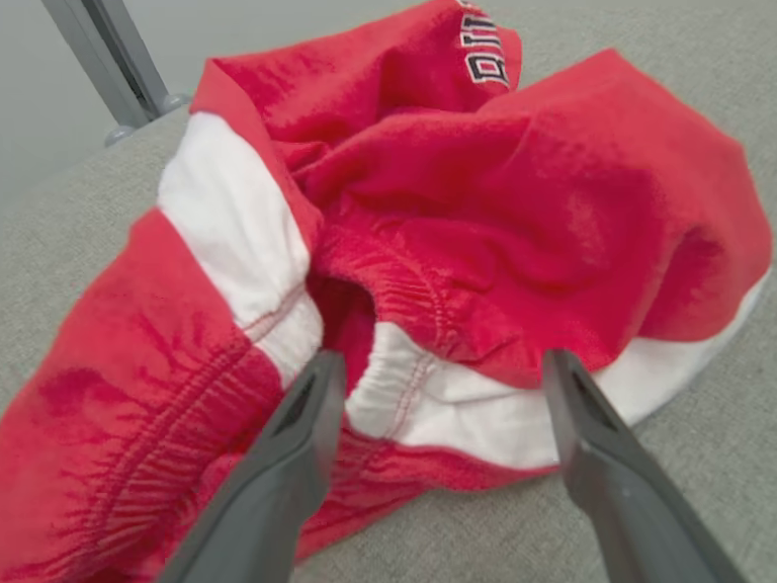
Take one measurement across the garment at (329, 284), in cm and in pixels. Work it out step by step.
True size ≈ 17.2 cm
Edges: (9, 407), (725, 134)
Apparent size = √((725 - 9)² + (407 - 134)²) = 766 px
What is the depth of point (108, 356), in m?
0.104
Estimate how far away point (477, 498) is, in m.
0.140
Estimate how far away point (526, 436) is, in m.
0.127
